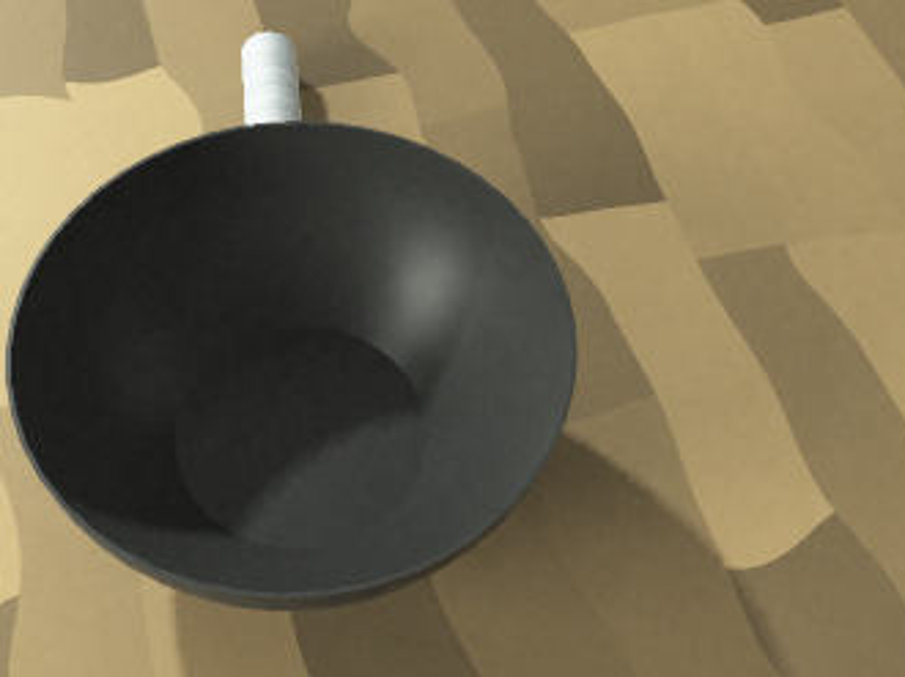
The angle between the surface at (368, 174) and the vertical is 18°.
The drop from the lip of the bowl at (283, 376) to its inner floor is 0.051 metres.
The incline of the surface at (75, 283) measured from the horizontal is 70°.
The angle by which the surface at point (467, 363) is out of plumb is 42°.
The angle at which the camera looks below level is 56°.
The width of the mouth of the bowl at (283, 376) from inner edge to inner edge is 0.127 metres.
